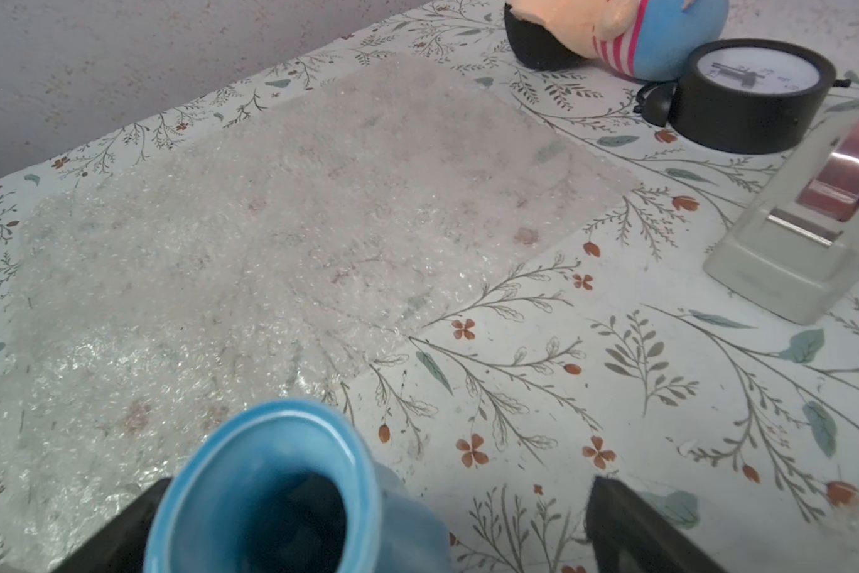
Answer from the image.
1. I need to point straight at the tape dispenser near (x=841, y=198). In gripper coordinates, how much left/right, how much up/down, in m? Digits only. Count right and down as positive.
(0.223, -0.022)
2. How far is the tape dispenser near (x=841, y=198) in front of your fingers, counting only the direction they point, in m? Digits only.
0.141
